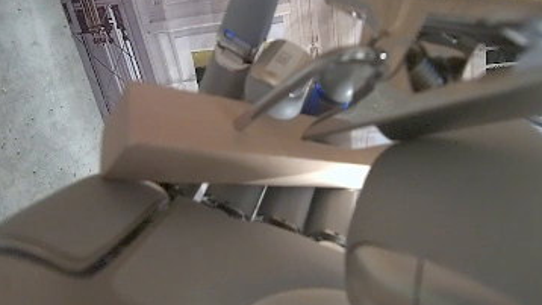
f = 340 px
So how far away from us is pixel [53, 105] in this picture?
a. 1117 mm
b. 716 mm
b
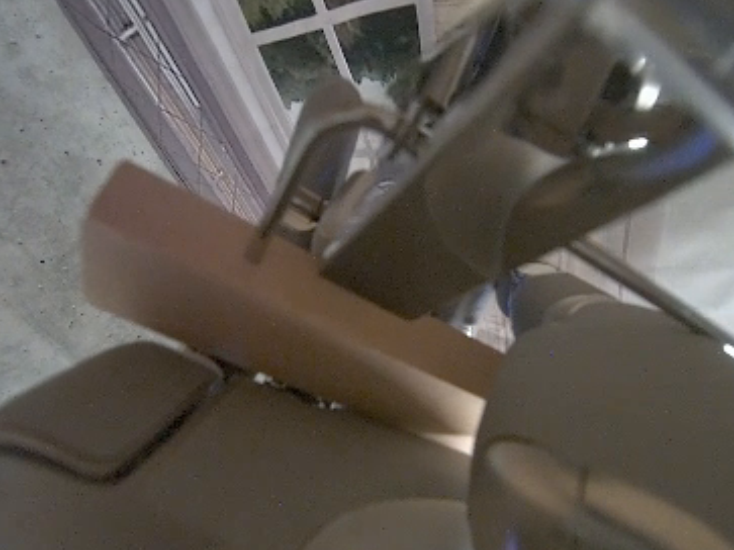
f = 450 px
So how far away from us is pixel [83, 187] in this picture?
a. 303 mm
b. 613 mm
b
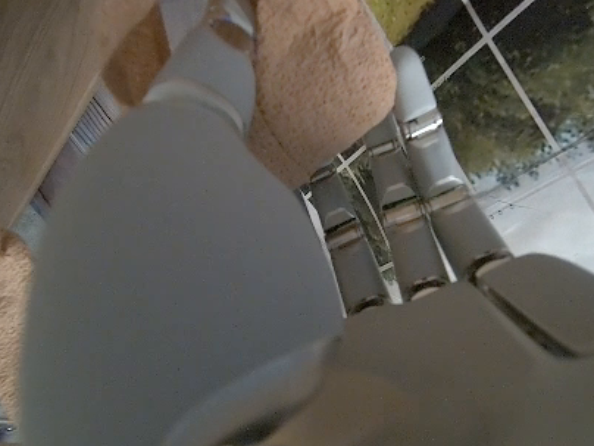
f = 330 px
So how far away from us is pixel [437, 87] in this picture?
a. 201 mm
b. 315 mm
b
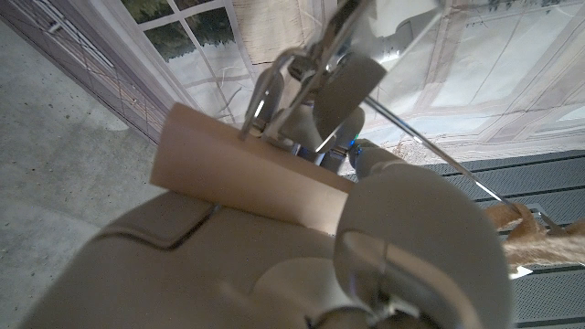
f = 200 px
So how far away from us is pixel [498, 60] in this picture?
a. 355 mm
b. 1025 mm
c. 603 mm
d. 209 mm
a
